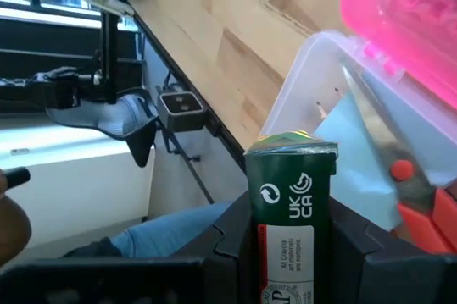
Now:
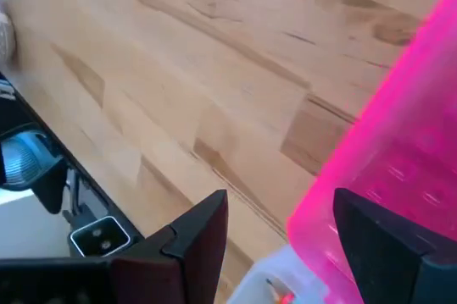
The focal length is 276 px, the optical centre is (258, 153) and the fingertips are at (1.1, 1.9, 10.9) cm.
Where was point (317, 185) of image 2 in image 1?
out of view
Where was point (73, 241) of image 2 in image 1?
[161, 99]
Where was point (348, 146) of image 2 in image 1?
out of view
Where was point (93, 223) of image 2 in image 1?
[178, 93]
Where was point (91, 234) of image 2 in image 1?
[175, 99]
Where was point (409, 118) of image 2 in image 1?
out of view
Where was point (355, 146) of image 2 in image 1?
out of view
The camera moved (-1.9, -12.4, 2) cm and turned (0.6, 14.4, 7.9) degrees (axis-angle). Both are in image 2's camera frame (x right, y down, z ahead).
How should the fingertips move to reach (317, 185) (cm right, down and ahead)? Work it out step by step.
Same point in image 1: out of view, so can't triangulate
Estimated depth ≈ 14.4 cm
Right of the camera = (x - centre x) * depth / focal length = (317 - 258) * 14.4 / 276 = 3.1 cm
Down from the camera = (y - centre y) * depth / focal length = (185 - 153) * 14.4 / 276 = 1.7 cm
From the fingertips = (right, down, depth) - fingertips = (3.1, 1.7, 14.4) - (1.1, 1.9, 10.9) = (2.0, -0.2, 3.5) cm
Between the fingers? no
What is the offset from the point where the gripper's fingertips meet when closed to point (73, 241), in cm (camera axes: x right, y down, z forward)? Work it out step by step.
Same point in image 1: (161, 99)
Lens distortion: small
Corrected for the turn = (161, 99) rotated by (-0.6, -14.4, -7.9) degrees = (66, 116)
Shift in y = 116 - 241 = -125 px
Pixels from centre = 116 - 153 = -37 px
Depth = (focal length * move down - pixels from centre * move ahead) / shift = (276 * (-12.4) - (-37) * 2) / (-125) = (-3422.4 - (-74)) / (-125) = -3348.4 / (-125) = 26.8 cm
Right of the camera ≈ -18.3 cm
Down from the camera ≈ 8.7 cm
From the fingertips = (right, down, depth) - fingertips = (-18.3, 8.7, 26.8) - (1.1, 1.9, 10.9) = (-19.4, 6.8, 15.9) cm
Between the fingers? no
